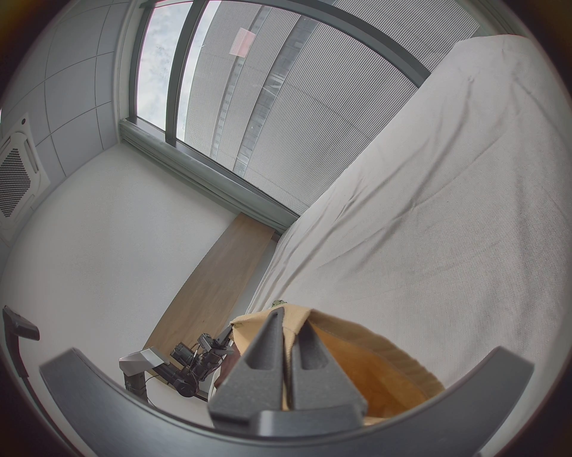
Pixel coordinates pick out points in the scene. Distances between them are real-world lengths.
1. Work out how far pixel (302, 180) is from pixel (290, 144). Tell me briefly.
Looks like 11.7 inches.
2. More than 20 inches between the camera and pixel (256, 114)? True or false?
True.
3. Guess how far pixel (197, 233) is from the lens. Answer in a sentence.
The depth is 49.3 inches.
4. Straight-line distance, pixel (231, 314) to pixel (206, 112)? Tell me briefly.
Somewhere around 64.5 inches.
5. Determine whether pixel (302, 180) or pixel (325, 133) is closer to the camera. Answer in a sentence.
It looks like pixel (325, 133) is nearer.
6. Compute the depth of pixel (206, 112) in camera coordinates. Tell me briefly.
About 40.9 inches from the camera.
